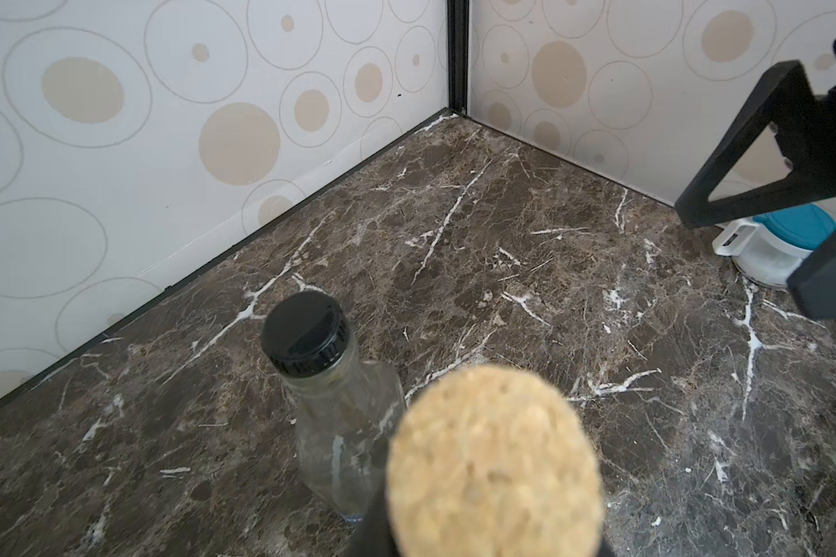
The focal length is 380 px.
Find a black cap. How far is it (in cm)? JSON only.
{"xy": [306, 330], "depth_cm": 13.5}
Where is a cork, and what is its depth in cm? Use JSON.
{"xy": [525, 498], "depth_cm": 6.3}
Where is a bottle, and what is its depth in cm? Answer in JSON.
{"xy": [344, 391], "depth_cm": 15.6}
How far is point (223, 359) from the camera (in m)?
0.41
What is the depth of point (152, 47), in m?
0.39
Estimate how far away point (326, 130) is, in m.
0.60
